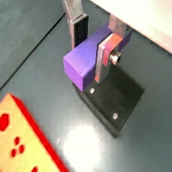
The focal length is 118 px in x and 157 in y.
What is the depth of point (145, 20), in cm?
6.3
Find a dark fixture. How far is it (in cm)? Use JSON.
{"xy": [113, 103], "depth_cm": 29.5}
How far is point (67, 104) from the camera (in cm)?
32.6
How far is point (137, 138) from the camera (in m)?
0.269
